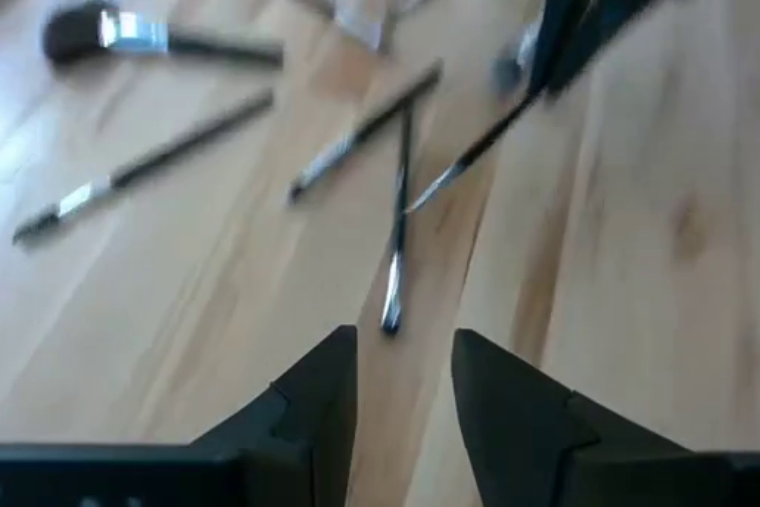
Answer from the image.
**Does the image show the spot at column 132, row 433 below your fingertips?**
Yes.

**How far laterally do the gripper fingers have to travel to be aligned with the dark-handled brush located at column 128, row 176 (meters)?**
My estimate is 0.142 m left.

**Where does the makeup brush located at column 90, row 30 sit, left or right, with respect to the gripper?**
left

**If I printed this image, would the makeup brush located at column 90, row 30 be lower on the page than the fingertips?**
No.

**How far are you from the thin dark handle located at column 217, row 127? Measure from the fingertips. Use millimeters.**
That's about 221 mm.

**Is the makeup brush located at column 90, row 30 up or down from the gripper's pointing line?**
Shift up.

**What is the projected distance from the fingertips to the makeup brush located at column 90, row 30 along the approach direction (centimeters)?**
Approx. 23.5 cm.

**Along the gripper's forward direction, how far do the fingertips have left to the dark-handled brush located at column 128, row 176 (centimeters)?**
Approximately 16.3 cm.

